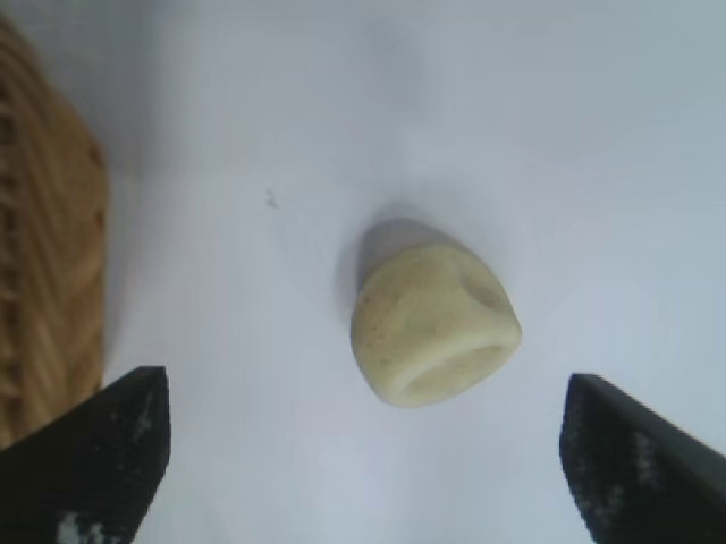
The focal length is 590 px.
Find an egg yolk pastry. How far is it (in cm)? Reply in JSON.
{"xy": [436, 325], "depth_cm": 19.9}
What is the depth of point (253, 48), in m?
0.21
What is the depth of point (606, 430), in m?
0.10
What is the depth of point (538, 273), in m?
0.23
